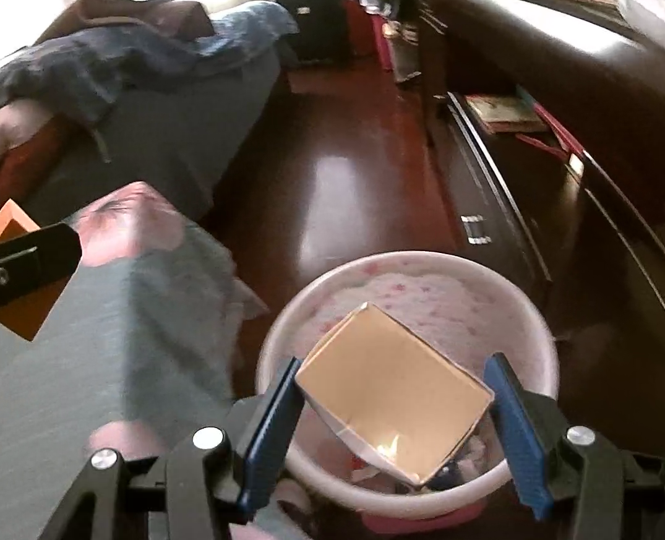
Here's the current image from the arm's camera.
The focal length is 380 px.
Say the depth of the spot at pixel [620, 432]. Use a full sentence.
The depth of the spot at pixel [620, 432] is 211mm.
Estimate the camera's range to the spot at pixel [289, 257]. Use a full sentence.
The spot at pixel [289, 257] lies at roughly 1079mm from the camera.
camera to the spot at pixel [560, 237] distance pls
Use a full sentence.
The camera sees the spot at pixel [560, 237] at a depth of 396mm.
